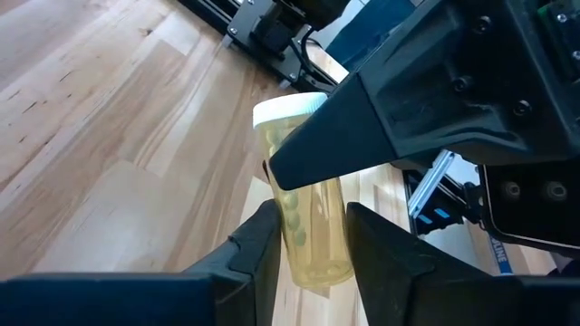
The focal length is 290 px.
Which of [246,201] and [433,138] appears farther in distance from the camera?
[246,201]

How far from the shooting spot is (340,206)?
104mm

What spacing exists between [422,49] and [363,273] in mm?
66

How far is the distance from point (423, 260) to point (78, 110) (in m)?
0.29

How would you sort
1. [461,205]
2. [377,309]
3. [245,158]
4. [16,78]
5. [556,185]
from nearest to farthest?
1. [377,309]
2. [556,185]
3. [16,78]
4. [245,158]
5. [461,205]

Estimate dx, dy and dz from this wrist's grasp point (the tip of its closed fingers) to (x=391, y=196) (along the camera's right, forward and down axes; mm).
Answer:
(164, 404, 35)

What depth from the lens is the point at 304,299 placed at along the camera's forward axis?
306 millimetres

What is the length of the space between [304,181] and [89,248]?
0.647ft

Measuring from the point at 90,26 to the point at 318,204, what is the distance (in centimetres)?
32.3

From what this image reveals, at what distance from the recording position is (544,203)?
11.5 centimetres

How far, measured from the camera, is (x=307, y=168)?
0.09 meters

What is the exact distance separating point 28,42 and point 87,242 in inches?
7.16

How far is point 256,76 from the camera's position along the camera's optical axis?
0.42m

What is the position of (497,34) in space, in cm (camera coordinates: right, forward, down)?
(5.4, 7.7, -3.5)

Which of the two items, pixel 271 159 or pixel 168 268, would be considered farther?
pixel 168 268

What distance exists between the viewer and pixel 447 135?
87mm

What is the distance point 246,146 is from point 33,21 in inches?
8.88

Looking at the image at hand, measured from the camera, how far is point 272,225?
83mm

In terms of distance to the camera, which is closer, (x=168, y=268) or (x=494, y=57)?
(x=494, y=57)

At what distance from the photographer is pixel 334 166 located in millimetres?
91

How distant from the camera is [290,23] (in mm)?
406

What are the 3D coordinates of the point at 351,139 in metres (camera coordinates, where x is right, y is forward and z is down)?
(0.018, 0.088, -0.008)

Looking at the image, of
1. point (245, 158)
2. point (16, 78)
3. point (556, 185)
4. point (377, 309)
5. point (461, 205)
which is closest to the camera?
point (377, 309)

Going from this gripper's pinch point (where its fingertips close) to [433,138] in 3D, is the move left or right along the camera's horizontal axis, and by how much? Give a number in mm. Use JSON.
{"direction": "right", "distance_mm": 32}

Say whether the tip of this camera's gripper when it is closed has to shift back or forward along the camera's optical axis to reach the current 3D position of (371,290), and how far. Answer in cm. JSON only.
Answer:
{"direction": "back", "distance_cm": 2.7}

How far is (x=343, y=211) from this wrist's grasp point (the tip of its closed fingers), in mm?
10

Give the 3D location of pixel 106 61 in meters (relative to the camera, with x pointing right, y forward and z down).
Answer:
(-0.182, 0.286, -0.103)
